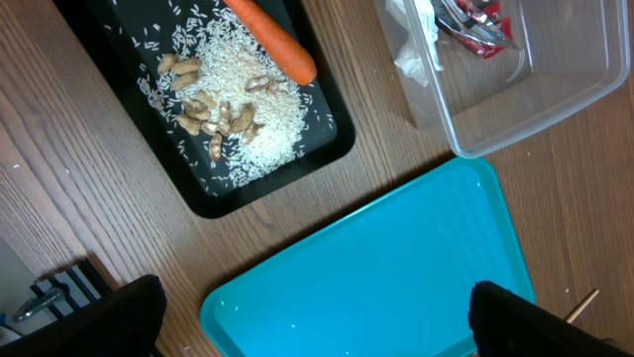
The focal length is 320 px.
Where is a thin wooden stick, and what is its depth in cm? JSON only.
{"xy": [588, 298], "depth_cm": 51.4}
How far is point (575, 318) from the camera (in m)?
0.52
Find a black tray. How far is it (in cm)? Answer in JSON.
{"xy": [214, 198], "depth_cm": 36.0}
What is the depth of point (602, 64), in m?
0.30
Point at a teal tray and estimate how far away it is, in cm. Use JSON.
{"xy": [362, 293], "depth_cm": 43.2}
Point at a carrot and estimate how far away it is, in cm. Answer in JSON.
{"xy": [287, 53], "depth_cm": 30.9}
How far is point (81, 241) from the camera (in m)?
0.35
